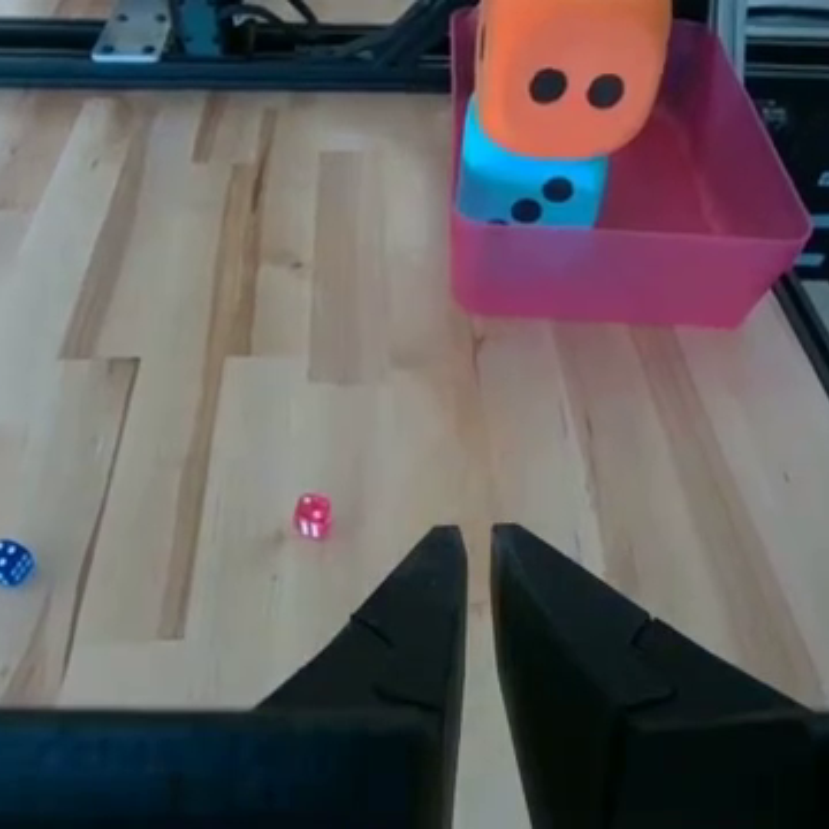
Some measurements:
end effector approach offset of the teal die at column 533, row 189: 314 millimeters.
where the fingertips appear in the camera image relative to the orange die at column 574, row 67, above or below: Below.
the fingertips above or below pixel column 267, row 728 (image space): Above.
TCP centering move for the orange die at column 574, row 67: Right: 62 millimeters, then up: 91 millimeters.
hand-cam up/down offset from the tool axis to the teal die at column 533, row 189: Up: 36 millimeters.
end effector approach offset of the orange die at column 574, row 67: 272 millimeters.
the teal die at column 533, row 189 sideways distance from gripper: Right: 52 millimeters.
